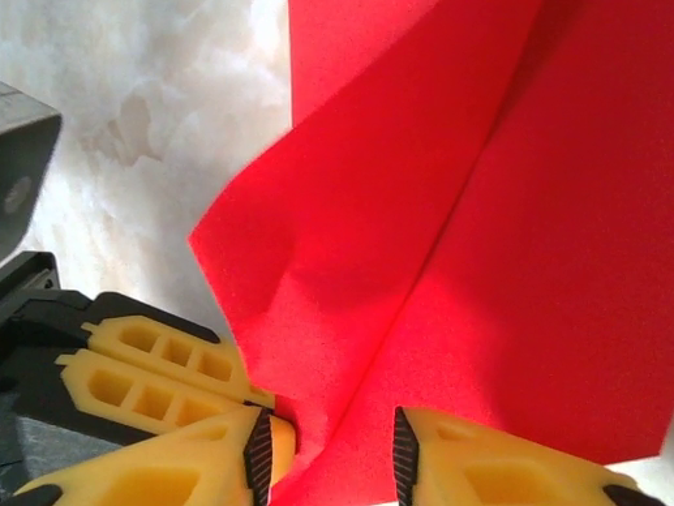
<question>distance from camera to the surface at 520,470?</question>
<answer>~2.8 inches.</answer>
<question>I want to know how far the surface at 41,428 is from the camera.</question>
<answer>~4.4 inches.</answer>
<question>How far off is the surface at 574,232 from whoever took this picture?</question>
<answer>~3.6 inches.</answer>
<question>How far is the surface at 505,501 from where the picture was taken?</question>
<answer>~2.9 inches.</answer>
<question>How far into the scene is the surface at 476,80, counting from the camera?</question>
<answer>~3.8 inches.</answer>
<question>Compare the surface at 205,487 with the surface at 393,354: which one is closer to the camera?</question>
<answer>The surface at 205,487.</answer>
